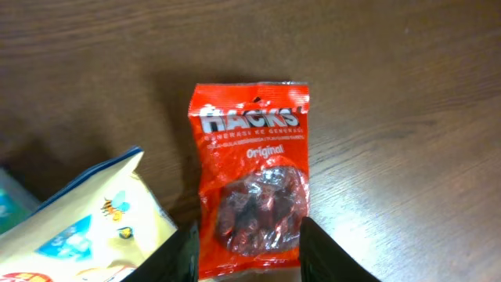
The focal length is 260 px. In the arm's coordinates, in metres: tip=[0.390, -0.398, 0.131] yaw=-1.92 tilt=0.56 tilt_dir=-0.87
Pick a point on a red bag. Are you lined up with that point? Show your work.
Red bag: pixel (247, 117)
Where the gripper would land: (209, 189)
Offset right in the image: about 0.028 m
Offset up in the image: about 0.055 m
Image right, in the arm's axes = (cos(yaw), sin(yaw)) = (cos(-1.92), sin(-1.92)) = (-0.342, -0.940)
Image up, in the arm's axes = (-sin(yaw), cos(yaw)) = (0.940, -0.342)
Move = offset right * image right + offset up * image up = 0.028 * (-0.342, -0.940) + 0.055 * (0.940, -0.342) = (0.042, -0.045) m
Goal = tip + move = (0.390, -0.398) + (0.042, -0.045) = (0.432, -0.443) m
Distance to move = sqrt(0.042^2 + (-0.045)^2) = 0.062 m
Lined up (within 0.02 m)? 0.062 >= 0.02, so no
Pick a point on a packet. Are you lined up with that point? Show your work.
Packet: pixel (95, 231)
Where the gripper would land: (209, 189)
Offset right in the image: about -0.070 m
Offset up in the image: about -0.019 m
Image right, in the arm's axes = (cos(yaw), sin(yaw)) = (cos(-1.92), sin(-1.92)) = (-0.342, -0.940)
Image up, in the arm's axes = (-sin(yaw), cos(yaw)) = (0.940, -0.342)
Move = offset right * image right + offset up * image up = -0.070 * (-0.342, -0.940) + (-0.019) * (0.940, -0.342) = (0.006, 0.072) m
Goal = tip + move = (0.390, -0.398) + (0.006, 0.072) = (0.396, -0.326) m
Distance to move = sqrt(0.006^2 + 0.072^2) = 0.072 m
Lined up (within 0.02 m)? 0.072 >= 0.02, so no
